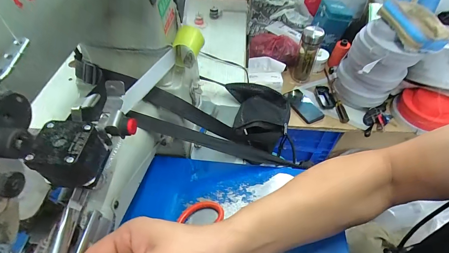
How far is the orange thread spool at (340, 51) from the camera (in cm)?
105.3
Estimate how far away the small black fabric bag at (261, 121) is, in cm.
51.8
